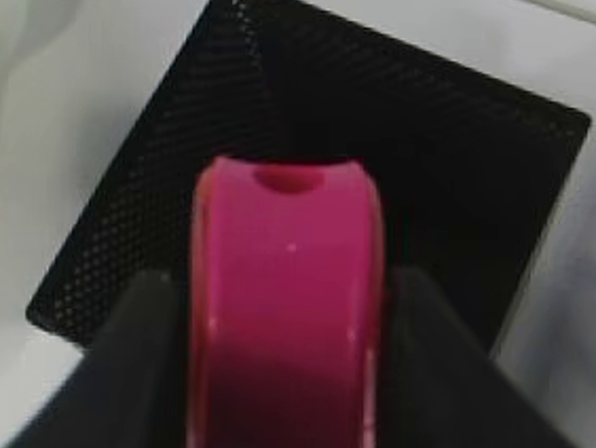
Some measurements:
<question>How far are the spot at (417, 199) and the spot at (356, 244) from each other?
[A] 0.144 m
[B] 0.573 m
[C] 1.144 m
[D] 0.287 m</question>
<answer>[A] 0.144 m</answer>
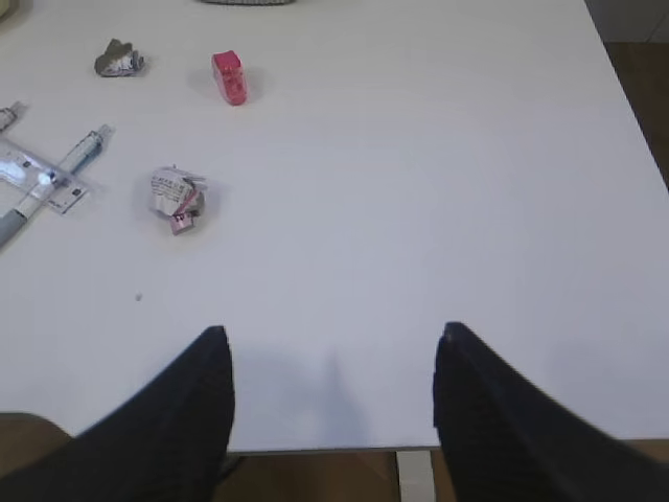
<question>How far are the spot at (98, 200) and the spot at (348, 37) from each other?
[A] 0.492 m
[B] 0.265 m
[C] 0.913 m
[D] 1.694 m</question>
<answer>[B] 0.265 m</answer>
